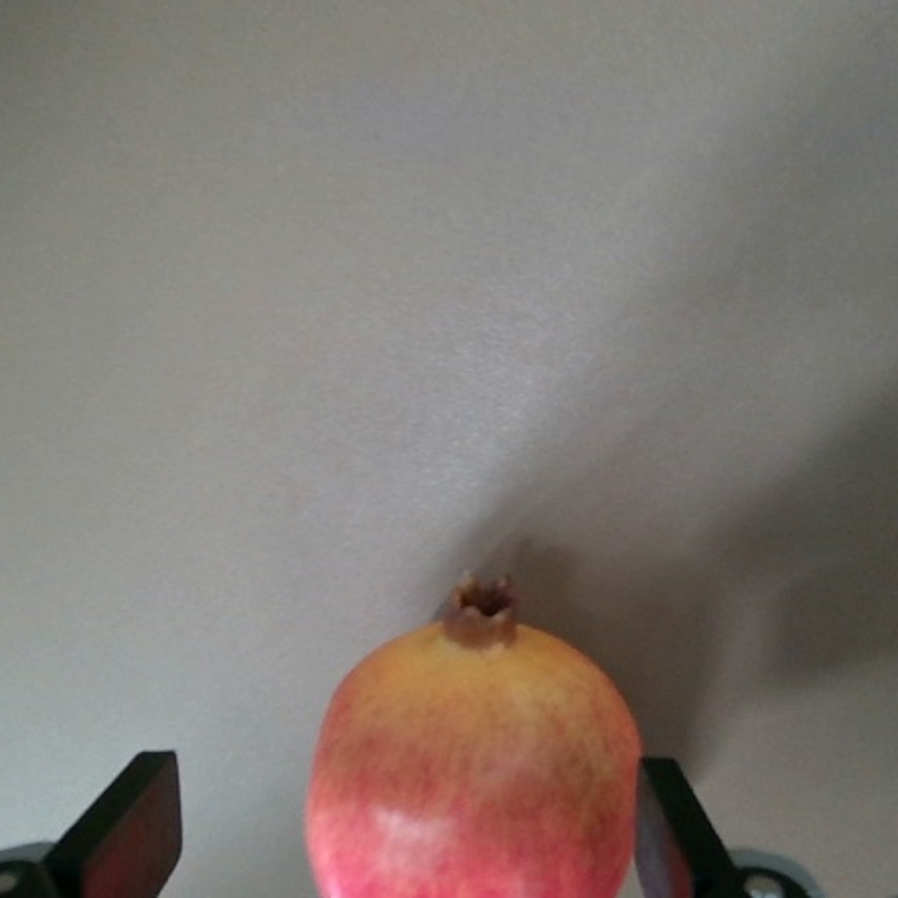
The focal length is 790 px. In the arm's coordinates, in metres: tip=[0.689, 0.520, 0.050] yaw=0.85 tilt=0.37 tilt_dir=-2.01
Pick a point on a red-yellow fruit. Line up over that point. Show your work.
Red-yellow fruit: at (475, 801)
Spot straight below the gripper: (413, 775)
Gap right in the picture ~ 0.018 m
Gap up in the picture ~ 0.005 m (measured parallel to the ground, though from here the point appears below the landing spot)
Picture right, in the arm's axes = (cos(yaw), sin(yaw)) = (cos(0.85), sin(0.85)) = (0.660, 0.751)
Picture up, in the arm's axes = (-sin(yaw), cos(yaw)) = (-0.751, 0.660)
Move = gap right * picture right + gap up * picture up = 0.018 * (0.660, 0.751) + 0.005 * (-0.751, 0.660) = (0.008, 0.017) m
New position = tip + move = (0.689, 0.520) + (0.008, 0.017) = (0.697, 0.537) m
Length of the move = sqrt(0.008**2 + 0.017**2) = 0.019 m
Already lined up (within 0.02 m)? 0.019 < 0.02, so yes
